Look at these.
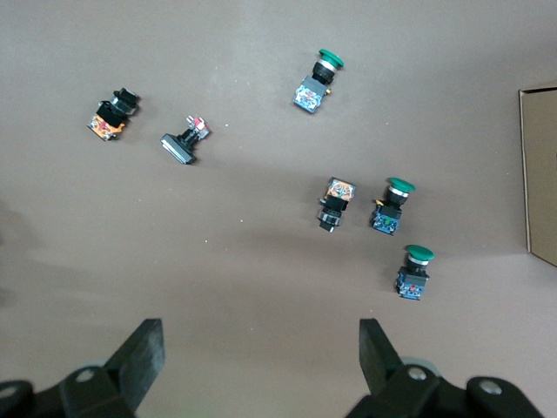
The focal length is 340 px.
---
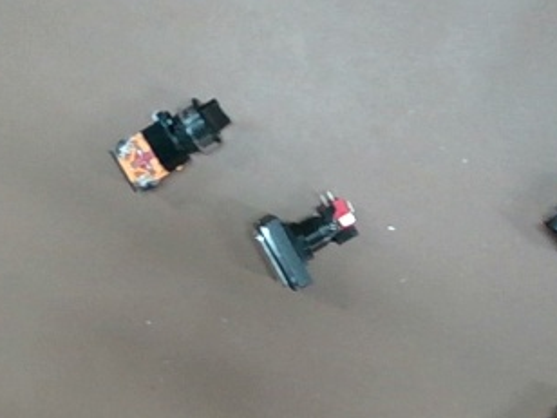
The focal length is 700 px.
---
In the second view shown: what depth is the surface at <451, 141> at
19.0 in.
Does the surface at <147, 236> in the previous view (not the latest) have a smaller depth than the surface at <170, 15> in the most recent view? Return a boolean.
False
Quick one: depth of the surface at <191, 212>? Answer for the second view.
19.1 in.
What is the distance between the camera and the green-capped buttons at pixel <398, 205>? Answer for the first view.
19.0 in.
